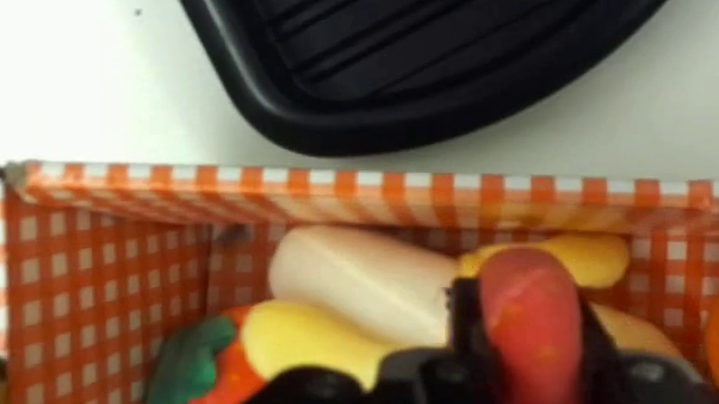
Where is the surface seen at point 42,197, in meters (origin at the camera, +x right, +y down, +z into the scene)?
(-0.074, -0.001, 0.202)

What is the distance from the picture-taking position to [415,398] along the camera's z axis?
127 mm

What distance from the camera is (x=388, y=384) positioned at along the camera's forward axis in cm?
12.9

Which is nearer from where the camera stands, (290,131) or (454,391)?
(454,391)

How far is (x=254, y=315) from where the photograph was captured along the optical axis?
0.252 metres

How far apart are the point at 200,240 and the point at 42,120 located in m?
0.077

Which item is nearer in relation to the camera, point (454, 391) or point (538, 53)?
point (454, 391)

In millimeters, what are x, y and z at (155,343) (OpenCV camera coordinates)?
(-63, 44, 266)

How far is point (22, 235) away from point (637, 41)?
0.194 m

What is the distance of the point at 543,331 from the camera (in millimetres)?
134

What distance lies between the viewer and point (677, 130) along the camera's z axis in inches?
11.09

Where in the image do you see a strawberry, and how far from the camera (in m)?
[215, 386], 0.257 m

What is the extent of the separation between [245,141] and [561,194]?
6.00 inches

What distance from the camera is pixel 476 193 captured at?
17.5 cm

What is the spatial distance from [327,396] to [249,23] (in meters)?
0.182

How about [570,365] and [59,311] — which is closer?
[570,365]

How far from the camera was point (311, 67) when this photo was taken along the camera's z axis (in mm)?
290

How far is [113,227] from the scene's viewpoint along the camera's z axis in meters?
0.239
